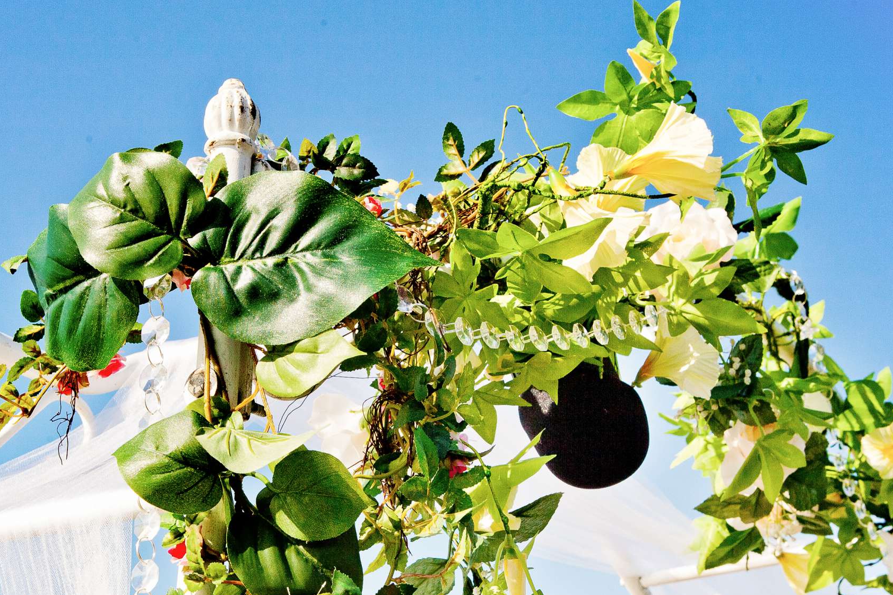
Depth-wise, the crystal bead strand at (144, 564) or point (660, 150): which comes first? The crystal bead strand at (144, 564)
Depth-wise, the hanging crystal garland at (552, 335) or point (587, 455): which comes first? The hanging crystal garland at (552, 335)
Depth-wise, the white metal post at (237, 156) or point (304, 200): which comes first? Point (304, 200)
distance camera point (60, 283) Approximately 29.3in
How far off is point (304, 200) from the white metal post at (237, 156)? Approximately 5.4in
